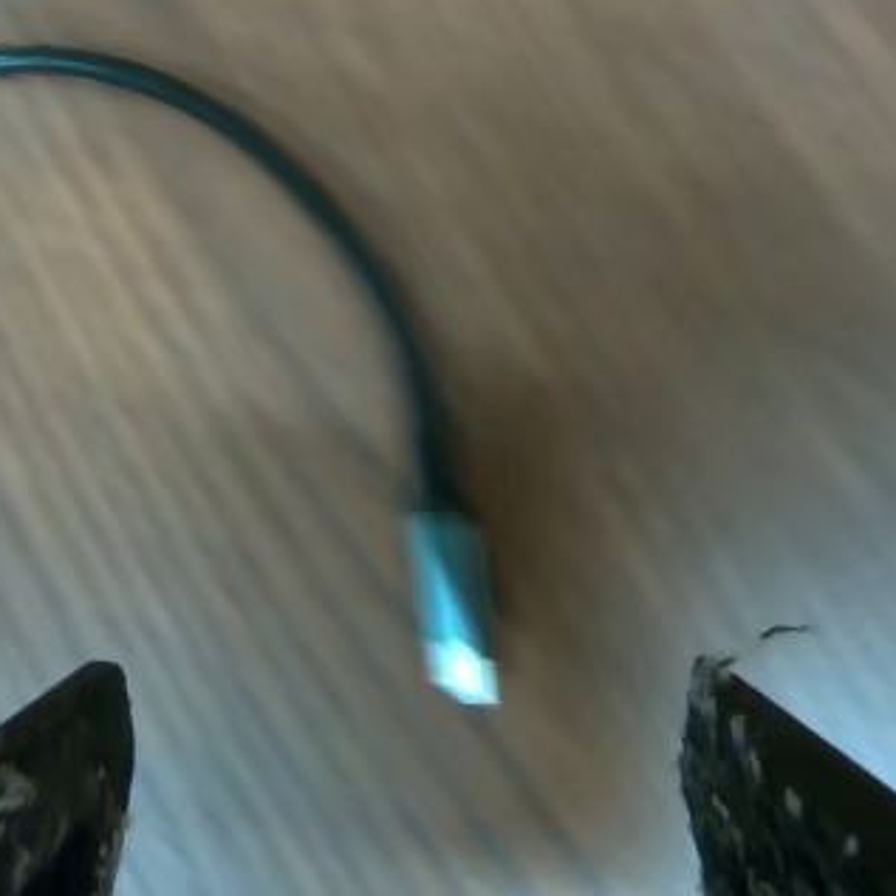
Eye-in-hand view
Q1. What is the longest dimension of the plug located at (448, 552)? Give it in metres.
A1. That's around 0.030 metres.

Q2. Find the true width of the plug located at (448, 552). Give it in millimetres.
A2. Something like 11 millimetres.

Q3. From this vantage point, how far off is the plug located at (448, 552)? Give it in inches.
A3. Roughly 5.7 inches from the viewpoint.

